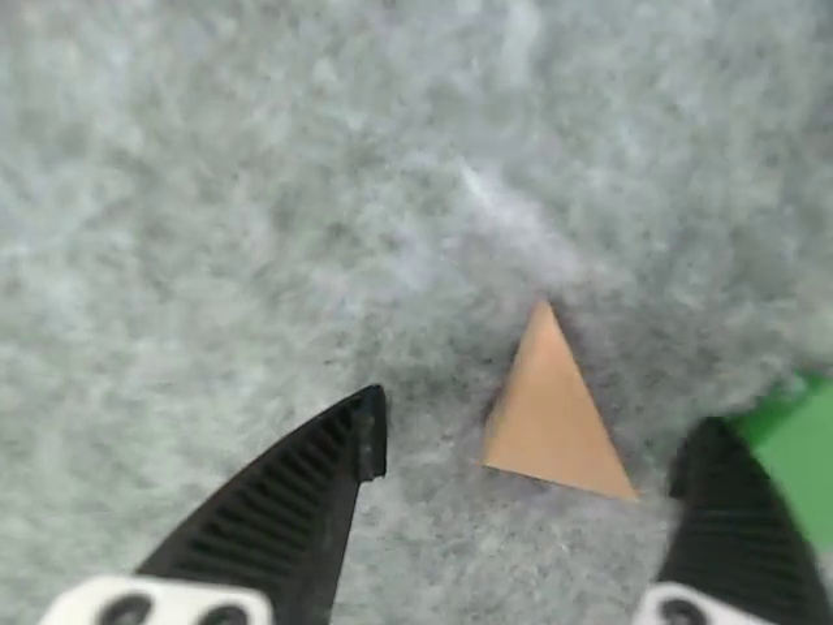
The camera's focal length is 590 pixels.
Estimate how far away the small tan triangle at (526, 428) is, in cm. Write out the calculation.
True span ≈ 2.4 cm
Opposite edges: (483, 448), (592, 398)
Span in pixels = √((592 - 483)² + (448 - 398)²) = 120 px
Depth = focal length · true span / span in pixels = 590 · 2.4 / 120 = 11.8 cm
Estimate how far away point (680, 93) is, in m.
0.101
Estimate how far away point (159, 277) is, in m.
0.108
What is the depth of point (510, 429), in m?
0.115
